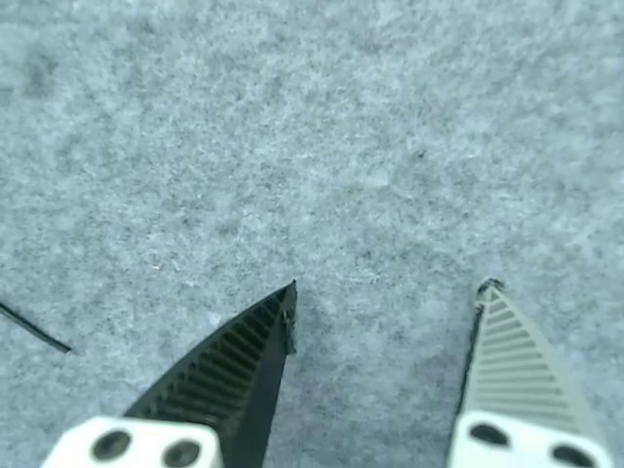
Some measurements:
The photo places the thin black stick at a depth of 142 millimeters.
